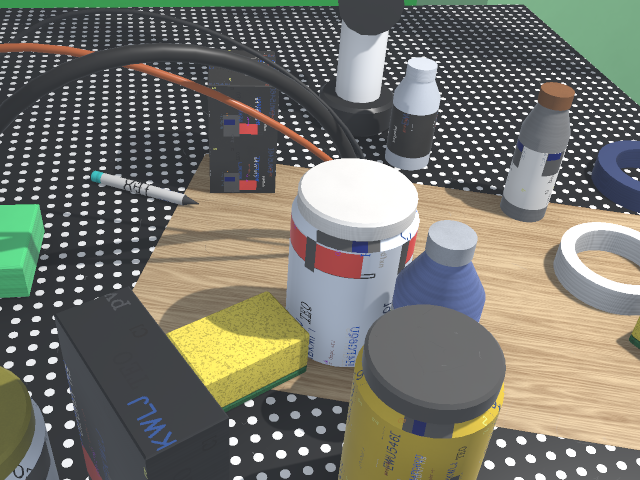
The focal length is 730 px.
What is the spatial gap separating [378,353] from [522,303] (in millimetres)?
281

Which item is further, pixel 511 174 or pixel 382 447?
pixel 511 174

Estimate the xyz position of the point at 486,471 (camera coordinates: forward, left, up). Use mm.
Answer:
(485, -111, -154)

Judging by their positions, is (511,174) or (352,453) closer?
(352,453)

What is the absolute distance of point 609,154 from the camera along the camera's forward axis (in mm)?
784

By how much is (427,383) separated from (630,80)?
208.5cm

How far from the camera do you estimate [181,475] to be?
11.54 inches

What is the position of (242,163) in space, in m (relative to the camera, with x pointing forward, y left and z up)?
(0.697, 0.074, 0.073)

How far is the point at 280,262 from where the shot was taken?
63.9cm

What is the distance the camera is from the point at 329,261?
0.482m

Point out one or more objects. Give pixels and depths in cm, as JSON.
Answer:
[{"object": "jar", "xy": [347, 252], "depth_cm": 47.3}]

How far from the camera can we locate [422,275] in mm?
451

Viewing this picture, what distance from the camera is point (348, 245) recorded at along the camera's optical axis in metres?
0.473

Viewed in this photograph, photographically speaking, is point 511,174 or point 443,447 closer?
point 443,447

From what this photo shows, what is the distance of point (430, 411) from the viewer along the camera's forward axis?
35.5 cm

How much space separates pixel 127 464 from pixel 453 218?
473mm

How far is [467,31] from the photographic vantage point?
1097mm

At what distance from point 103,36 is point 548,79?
1.988 ft
